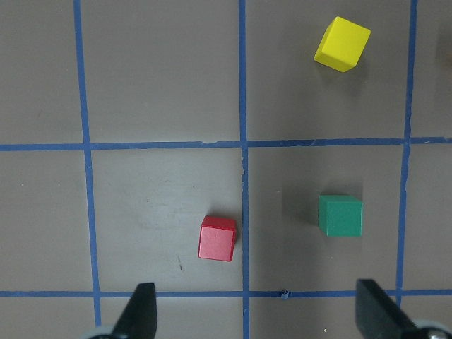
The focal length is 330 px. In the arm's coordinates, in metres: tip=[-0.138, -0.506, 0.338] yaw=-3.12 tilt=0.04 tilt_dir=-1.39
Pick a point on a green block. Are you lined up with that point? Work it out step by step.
Green block: pixel (340, 211)
Spot straight below the gripper: (239, 191)
Gap right in the image ≈ 0.137 m
Gap up in the image ≈ -0.023 m
Image right, in the arm's axes = (cos(yaw), sin(yaw)) = (cos(-3.12), sin(-3.12)) = (-1.000, -0.022)
Image up, in the arm's axes = (-sin(yaw), cos(yaw)) = (0.022, -1.000)
Move = gap right × image right + gap up × image up = 0.137 × (-1.000, -0.022) + (-0.023) × (0.022, -1.000) = (-0.138, 0.020) m
New position = tip + move = (-0.138, -0.506) + (-0.138, 0.020) = (-0.276, -0.486) m
Distance to move = √((-0.138)² + 0.020²) = 0.139 m
Lined up (within 0.02 m)? 0.139 ≥ 0.02, so no
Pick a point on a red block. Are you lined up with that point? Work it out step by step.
Red block: pixel (217, 236)
Spot straight below the gripper: (239, 191)
Gap right in the image ≈ -0.033 m
Gap up in the image ≈ -0.056 m
Image right, in the arm's axes = (cos(yaw), sin(yaw)) = (cos(-3.12), sin(-3.12)) = (-1.000, -0.022)
Image up, in the arm's axes = (-sin(yaw), cos(yaw)) = (0.022, -1.000)
Move = gap right × image right + gap up × image up = -0.033 × (-1.000, -0.022) + (-0.056) × (0.022, -1.000) = (0.032, 0.057) m
New position = tip + move = (-0.138, -0.506) + (0.032, 0.057) = (-0.106, -0.449) m
Distance to move = √(0.032² + 0.057²) = 0.065 m
Lined up (within 0.02 m)? 0.065 ≥ 0.02, so no
